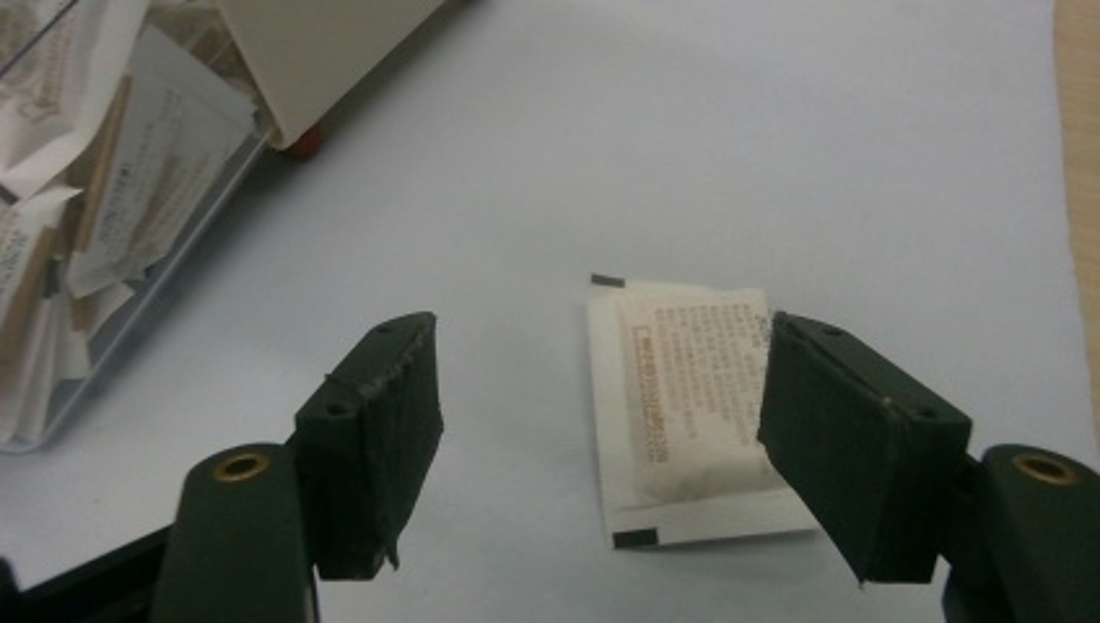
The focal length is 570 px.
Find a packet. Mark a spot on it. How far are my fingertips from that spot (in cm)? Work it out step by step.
Where the fingertips would meet: pixel (593, 344), depth ≈ 11.2 cm
Packet: pixel (693, 486), depth ≈ 12.6 cm
Ahead = object depth - fingertip depth = 12.6 - 11.2 = 1.4 cm
Right of the fingertips ≈ 2.3 cm
Down from the fingertips ≈ 3.3 cm
Total distance = √(ahead² + right² + down²) = √(1.4² + 2.3² + 3.3²) = 4.3 cm
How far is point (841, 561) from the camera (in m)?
0.123
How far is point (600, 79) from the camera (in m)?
0.222
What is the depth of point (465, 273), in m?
0.171
